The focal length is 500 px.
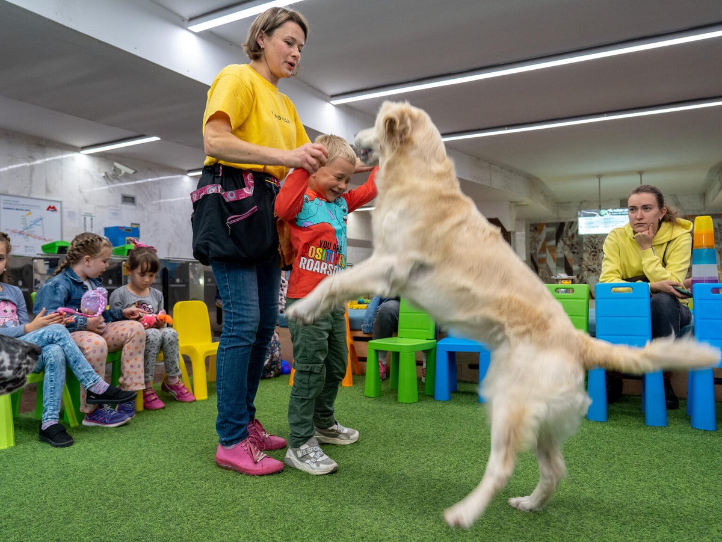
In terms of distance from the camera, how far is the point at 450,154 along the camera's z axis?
9609 mm

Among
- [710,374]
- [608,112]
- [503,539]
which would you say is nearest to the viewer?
[503,539]

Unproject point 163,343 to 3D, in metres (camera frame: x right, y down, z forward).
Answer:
(-1.52, 0.55, 3.84)

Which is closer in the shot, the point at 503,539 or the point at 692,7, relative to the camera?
the point at 503,539

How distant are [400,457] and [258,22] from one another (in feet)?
6.83

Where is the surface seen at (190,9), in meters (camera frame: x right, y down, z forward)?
(-1.69, -2.59, 4.97)

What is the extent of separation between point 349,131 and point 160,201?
4953 mm

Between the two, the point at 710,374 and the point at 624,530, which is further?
the point at 710,374

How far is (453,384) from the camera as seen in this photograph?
13.3 ft

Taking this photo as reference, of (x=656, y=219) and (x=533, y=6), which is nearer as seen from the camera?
(x=656, y=219)

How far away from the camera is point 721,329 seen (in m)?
3.04

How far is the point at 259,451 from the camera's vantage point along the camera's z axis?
222cm

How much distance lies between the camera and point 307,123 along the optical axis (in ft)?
22.4

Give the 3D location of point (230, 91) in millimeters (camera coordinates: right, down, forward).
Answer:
(-507, -695, 1940)

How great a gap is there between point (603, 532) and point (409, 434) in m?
1.26

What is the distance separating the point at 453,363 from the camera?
159 inches

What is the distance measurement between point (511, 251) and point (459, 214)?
0.20 metres

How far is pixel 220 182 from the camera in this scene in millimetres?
2064

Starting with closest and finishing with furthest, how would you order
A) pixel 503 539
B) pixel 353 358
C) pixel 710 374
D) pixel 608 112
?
pixel 503 539
pixel 710 374
pixel 353 358
pixel 608 112

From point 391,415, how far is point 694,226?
2.72 meters

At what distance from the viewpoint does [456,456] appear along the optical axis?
2412 millimetres

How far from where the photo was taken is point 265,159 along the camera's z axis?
73.5 inches

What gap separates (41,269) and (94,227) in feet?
11.8
